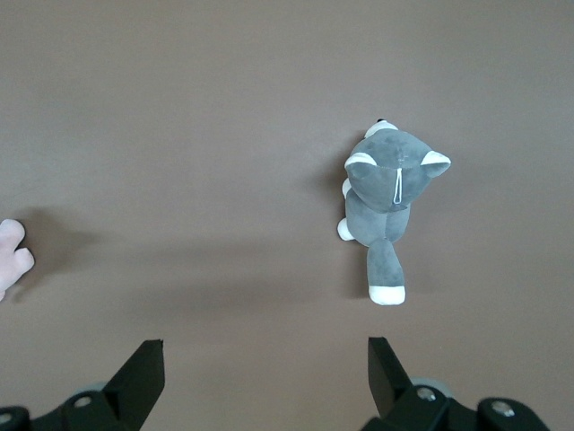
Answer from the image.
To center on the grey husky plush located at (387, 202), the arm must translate right.
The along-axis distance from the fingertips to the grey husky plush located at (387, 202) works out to 32.0 cm.
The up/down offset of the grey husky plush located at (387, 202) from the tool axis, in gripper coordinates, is 4.3 cm up.
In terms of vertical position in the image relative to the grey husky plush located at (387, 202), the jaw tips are further down.
